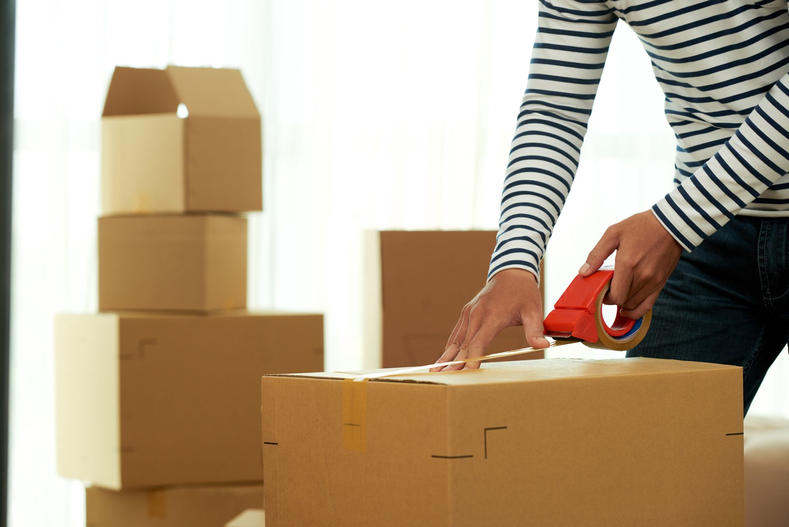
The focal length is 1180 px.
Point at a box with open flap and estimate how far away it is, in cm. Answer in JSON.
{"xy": [179, 141], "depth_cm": 288.7}
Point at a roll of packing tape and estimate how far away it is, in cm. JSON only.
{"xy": [619, 328], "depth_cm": 183.0}
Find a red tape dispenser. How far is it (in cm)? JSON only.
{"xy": [589, 316], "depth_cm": 170.5}
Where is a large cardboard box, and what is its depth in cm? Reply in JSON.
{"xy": [171, 393], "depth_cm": 284.8}
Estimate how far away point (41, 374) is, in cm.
349.6
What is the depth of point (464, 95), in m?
3.71
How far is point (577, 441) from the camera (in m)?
1.59
